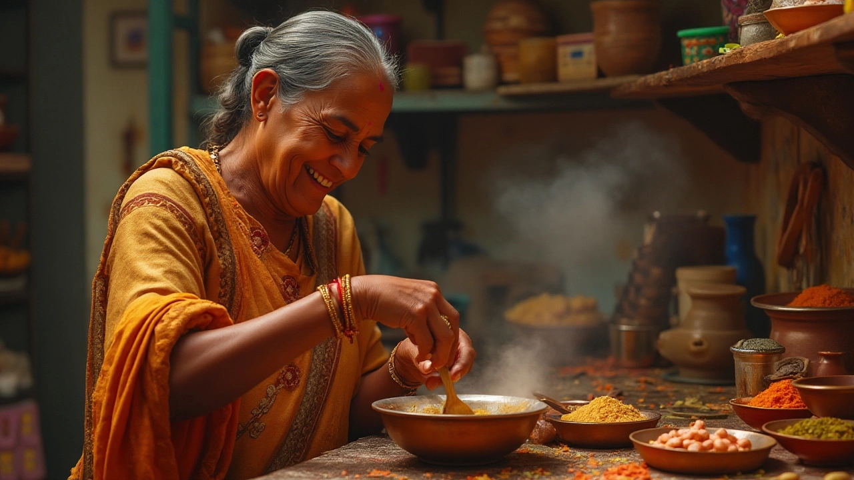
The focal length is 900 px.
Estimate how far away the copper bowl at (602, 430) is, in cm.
202.0
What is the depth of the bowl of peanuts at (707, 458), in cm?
173.0
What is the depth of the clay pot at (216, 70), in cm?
484.0
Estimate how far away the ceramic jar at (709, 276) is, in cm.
357.6
